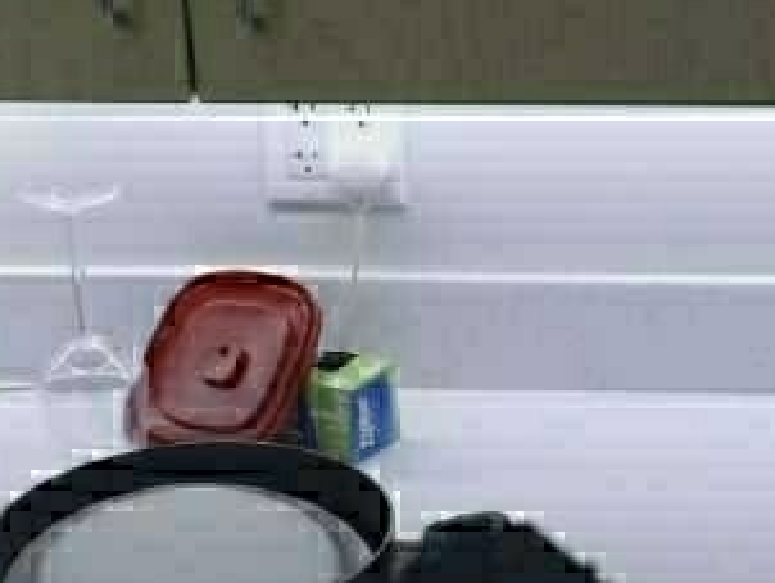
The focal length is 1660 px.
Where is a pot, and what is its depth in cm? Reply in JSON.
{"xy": [250, 525], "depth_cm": 96.1}
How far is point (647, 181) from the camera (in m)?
1.258
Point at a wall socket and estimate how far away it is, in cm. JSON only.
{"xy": [311, 139], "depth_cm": 125.3}
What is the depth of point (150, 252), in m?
1.290
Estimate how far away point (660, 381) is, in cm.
130.8
